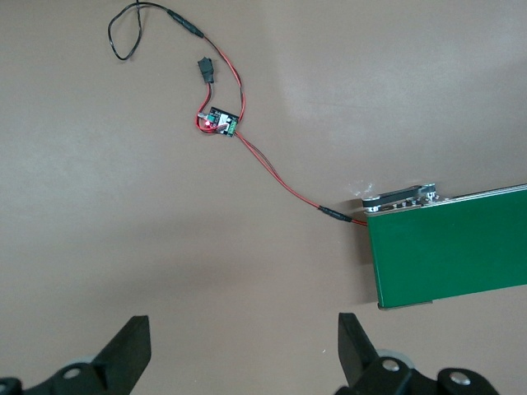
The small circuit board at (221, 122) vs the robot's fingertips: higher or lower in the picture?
higher
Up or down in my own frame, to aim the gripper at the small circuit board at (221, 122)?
up
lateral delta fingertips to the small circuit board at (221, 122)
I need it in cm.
6.4 cm left
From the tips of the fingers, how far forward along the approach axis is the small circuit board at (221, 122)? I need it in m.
0.372 m
